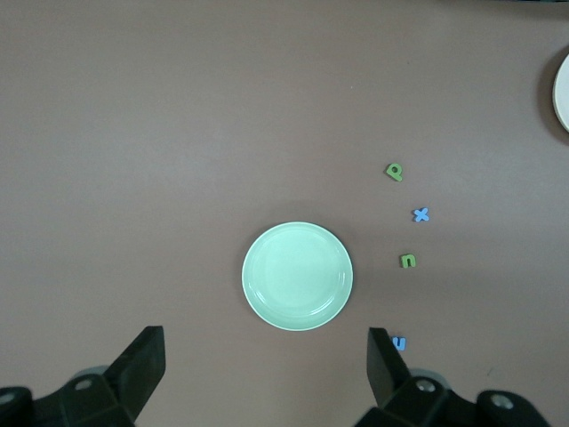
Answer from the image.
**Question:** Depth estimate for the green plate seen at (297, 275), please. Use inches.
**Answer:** 25.3in.

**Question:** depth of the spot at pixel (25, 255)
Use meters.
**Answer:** 0.646m.

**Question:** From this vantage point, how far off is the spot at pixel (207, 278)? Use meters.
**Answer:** 0.648m.

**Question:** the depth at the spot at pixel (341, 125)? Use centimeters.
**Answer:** 62.7cm.

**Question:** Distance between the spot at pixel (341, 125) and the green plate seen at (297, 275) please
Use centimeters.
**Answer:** 28.6cm.

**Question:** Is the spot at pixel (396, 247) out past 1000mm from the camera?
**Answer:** No.

